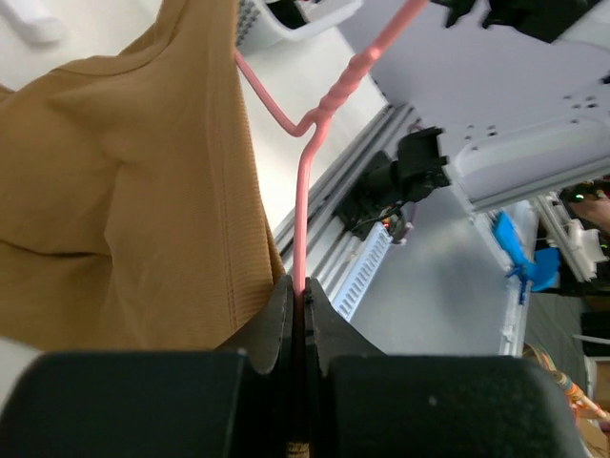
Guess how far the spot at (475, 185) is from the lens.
88.3 cm from the camera.
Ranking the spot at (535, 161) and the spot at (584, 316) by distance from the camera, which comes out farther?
It would be the spot at (584, 316).
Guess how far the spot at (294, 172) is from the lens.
Maybe 53.2 cm.
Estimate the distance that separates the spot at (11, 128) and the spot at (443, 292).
My estimate is 67.8 cm.
